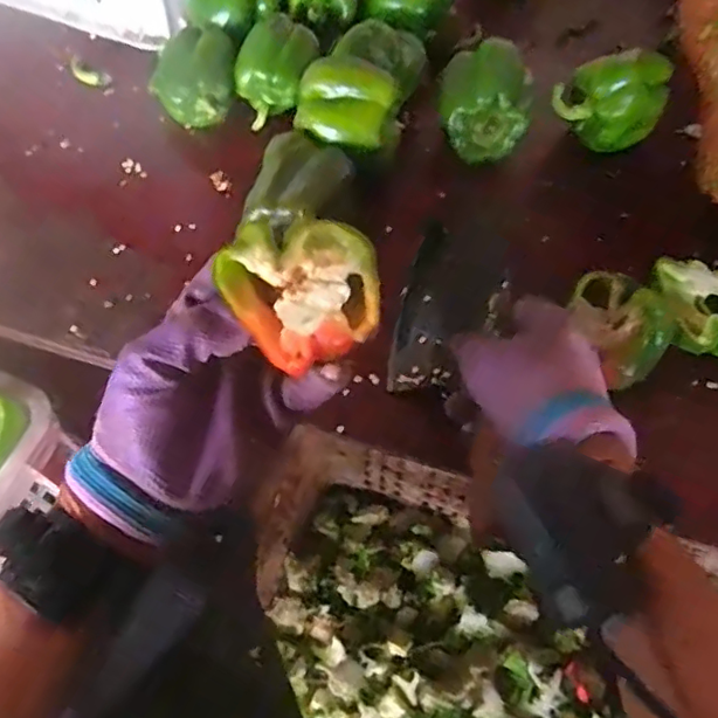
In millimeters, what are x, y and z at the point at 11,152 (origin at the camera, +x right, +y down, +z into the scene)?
(-272, -161, 512)

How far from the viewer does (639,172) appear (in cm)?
53.3

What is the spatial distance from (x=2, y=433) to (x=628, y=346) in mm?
482

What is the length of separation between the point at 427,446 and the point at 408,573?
35.1cm

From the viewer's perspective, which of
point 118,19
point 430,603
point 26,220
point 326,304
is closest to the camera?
point 326,304

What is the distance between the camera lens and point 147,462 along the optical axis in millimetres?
273

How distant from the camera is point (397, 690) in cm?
61.3

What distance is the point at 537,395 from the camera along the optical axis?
304 millimetres

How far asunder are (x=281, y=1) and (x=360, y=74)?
163 millimetres

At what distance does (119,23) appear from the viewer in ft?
1.966

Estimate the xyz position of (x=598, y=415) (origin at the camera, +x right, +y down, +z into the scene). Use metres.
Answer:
(0.109, 0.026, 0.298)

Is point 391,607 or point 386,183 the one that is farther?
point 391,607

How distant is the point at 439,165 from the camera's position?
0.544 metres

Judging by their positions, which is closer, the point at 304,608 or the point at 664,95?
the point at 664,95

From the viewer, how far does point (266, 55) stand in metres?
0.515

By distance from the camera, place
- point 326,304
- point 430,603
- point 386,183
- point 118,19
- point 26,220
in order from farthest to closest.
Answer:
point 430,603 > point 118,19 > point 386,183 > point 26,220 > point 326,304

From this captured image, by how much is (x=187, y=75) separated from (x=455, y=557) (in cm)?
52.3

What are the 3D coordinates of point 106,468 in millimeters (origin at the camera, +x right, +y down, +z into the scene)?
(-108, 47, 280)

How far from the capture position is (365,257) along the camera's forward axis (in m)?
0.270

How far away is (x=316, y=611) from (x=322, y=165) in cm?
46.6

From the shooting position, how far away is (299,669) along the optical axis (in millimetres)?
661

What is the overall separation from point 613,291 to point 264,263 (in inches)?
8.98
